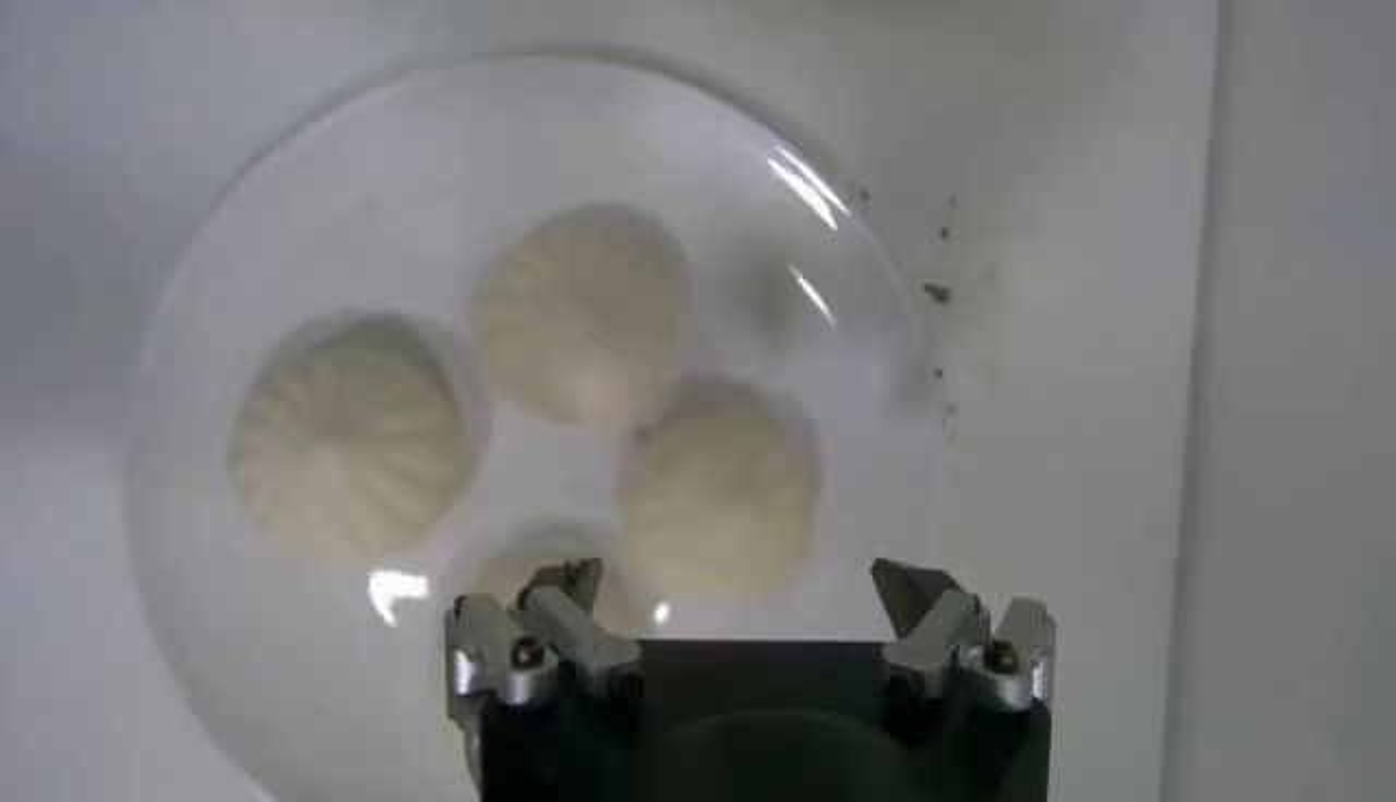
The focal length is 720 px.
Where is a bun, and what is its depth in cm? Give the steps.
Pixel: (576, 310)
Edges: (561, 422), (597, 205)
Apparent size = √((597 − 561)² + (422 − 205)²) = 220 px
Real size ≈ 9.3 cm
Distance from the camera = focal length × real size ÷ apparent size = 720 × 9.3 ÷ 220 = 30.4 cm
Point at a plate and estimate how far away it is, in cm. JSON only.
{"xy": [241, 630], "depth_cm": 26.9}
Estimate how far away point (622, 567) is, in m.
0.30
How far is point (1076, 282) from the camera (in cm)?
35.8
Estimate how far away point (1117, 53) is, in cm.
36.9
